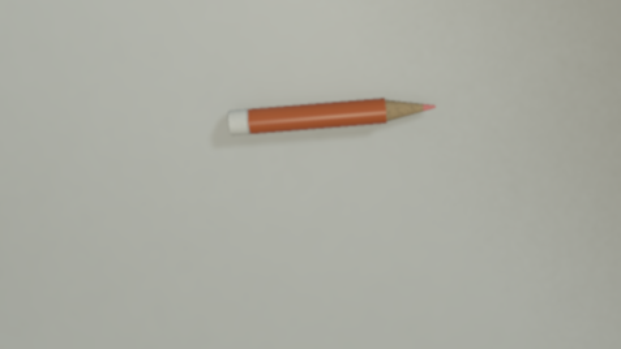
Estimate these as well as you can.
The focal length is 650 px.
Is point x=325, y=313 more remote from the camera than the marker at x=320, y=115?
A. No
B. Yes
B
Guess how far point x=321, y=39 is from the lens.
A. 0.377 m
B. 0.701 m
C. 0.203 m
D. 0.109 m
A
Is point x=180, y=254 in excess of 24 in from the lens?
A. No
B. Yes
A
